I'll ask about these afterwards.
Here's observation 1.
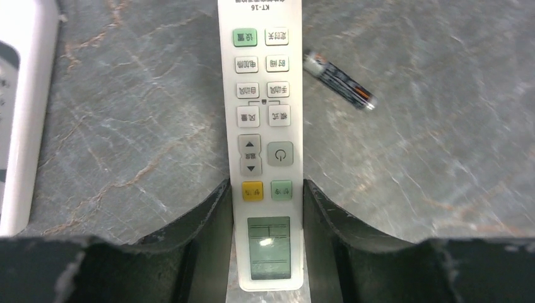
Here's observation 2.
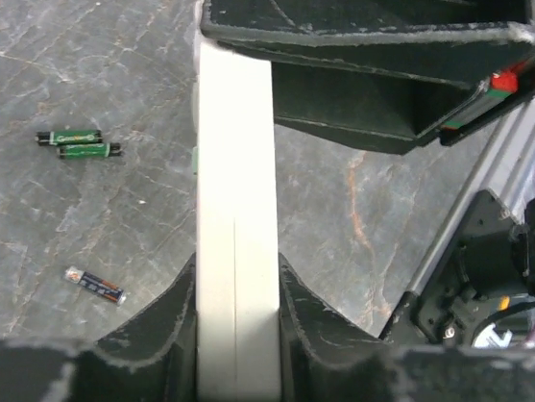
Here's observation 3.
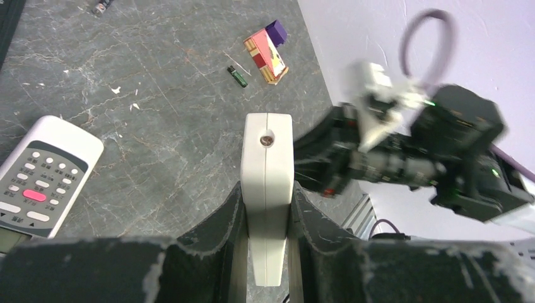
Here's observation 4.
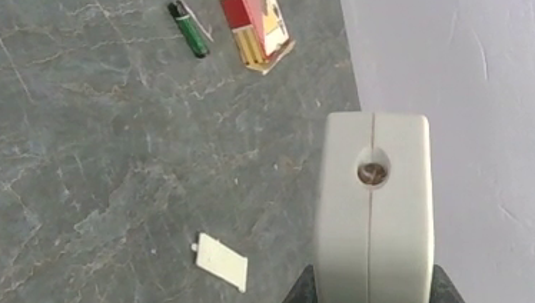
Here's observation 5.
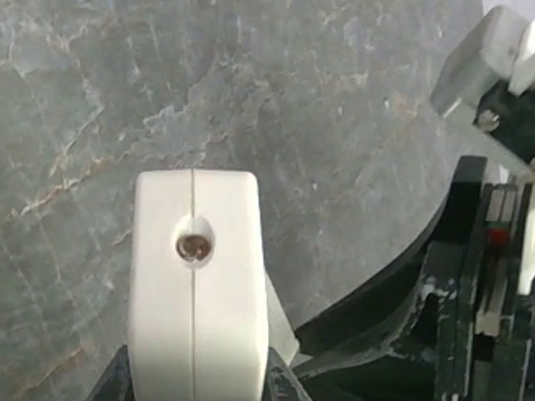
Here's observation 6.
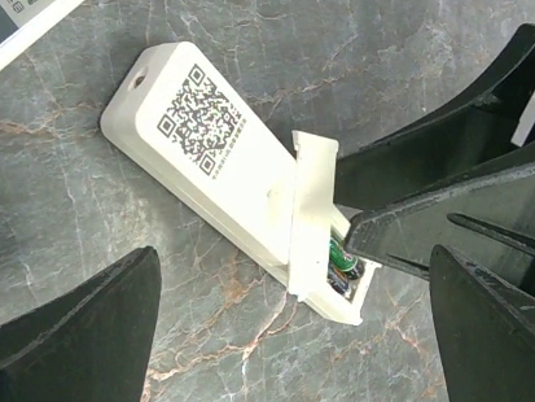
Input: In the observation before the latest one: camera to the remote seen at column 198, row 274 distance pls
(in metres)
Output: Approximately 0.107 m.
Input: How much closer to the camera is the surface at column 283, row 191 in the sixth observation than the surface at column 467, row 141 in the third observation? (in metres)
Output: 0.053 m.
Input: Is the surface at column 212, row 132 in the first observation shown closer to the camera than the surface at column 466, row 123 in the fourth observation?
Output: Yep.
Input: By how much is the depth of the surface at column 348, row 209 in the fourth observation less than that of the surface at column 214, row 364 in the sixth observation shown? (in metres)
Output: 0.112 m.
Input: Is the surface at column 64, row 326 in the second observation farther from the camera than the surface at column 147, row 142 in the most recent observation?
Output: Yep.
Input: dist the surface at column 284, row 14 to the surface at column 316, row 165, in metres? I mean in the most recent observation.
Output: Approximately 0.067 m.
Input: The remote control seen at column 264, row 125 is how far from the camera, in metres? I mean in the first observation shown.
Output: Approximately 0.126 m.
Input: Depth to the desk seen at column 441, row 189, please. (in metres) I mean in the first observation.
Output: Approximately 0.163 m.
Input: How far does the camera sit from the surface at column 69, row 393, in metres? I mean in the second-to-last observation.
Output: Approximately 0.214 m.
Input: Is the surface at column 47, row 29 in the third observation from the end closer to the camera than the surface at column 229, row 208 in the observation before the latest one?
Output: Nope.
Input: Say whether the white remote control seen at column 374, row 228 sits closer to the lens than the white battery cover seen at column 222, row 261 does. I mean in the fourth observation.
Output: Yep.
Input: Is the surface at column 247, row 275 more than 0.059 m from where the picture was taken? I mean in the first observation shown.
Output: Yep.
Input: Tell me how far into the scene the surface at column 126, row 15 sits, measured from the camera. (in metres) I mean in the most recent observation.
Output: Approximately 0.177 m.
